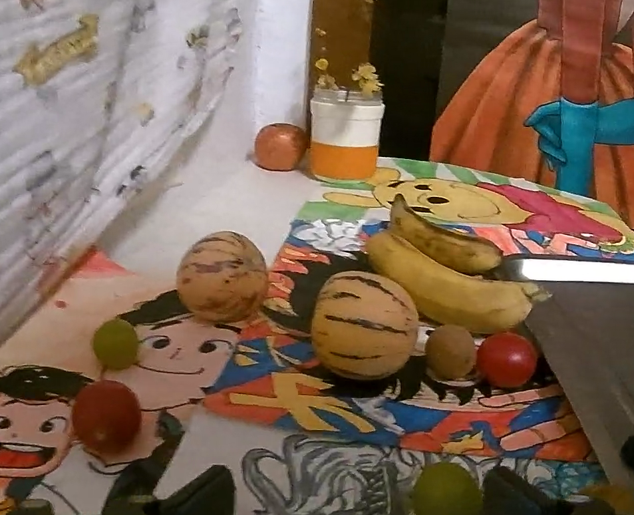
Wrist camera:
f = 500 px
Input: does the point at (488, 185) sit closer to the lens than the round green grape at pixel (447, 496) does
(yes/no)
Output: No.
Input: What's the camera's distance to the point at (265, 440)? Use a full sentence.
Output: The camera sees the point at (265, 440) at a depth of 18.9 cm.
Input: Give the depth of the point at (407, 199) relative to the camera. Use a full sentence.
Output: From the viewpoint of this photo, the point at (407, 199) is 53.3 cm away.
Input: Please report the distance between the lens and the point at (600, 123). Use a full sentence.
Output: The point at (600, 123) has a depth from the camera of 75.8 cm.
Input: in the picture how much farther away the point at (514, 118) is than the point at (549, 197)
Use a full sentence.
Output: Along the optical axis, the point at (514, 118) is offset behind the point at (549, 197) by 21.4 cm.
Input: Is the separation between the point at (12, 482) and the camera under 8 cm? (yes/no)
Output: No.
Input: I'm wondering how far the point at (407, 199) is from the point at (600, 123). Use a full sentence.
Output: The point at (600, 123) and the point at (407, 199) are 49.6 cm apart.
